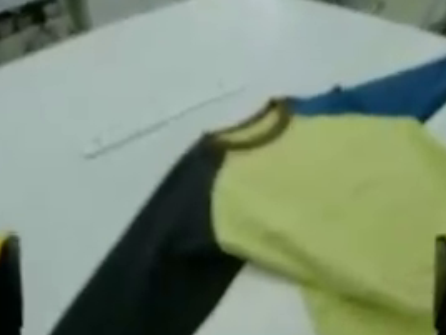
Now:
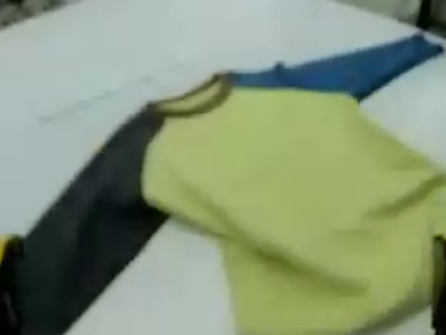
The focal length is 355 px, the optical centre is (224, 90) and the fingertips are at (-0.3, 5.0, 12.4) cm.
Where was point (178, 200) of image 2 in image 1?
[253, 244]
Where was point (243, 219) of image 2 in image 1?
[324, 260]
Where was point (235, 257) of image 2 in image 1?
[323, 304]
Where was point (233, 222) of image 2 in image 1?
[314, 264]
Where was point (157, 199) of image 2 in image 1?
[230, 243]
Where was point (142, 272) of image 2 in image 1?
[223, 324]
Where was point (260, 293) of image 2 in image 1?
out of view
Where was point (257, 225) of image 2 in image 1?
[342, 268]
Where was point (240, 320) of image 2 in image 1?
out of view
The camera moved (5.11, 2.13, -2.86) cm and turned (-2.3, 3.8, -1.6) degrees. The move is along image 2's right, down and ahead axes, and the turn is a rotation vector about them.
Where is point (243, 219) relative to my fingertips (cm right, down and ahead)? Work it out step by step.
In image 1: (324, 260)
Lens distortion: too large to triangulate
Depth ≈ 31.7 cm
Right of the camera ≈ 1.8 cm
Down from the camera ≈ 12.1 cm
Offset = (right, down, depth) - fingertips = (1.8, 12.1, 31.7) - (-0.3, 5.0, 12.4) = (2.1, 7.1, 19.3) cm
If I closed now, would that point be between the fingertips? no
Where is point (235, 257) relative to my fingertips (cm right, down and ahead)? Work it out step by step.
In image 1: (323, 304)
Lens distortion: too large to triangulate
Depth ≈ 29.5 cm
Right of the camera ≈ 0.9 cm
Down from the camera ≈ 15.1 cm
Offset = (right, down, depth) - fingertips = (0.9, 15.1, 29.5) - (-0.3, 5.0, 12.4) = (1.2, 10.1, 17.1) cm
If I closed now, would that point be between the fingertips? no
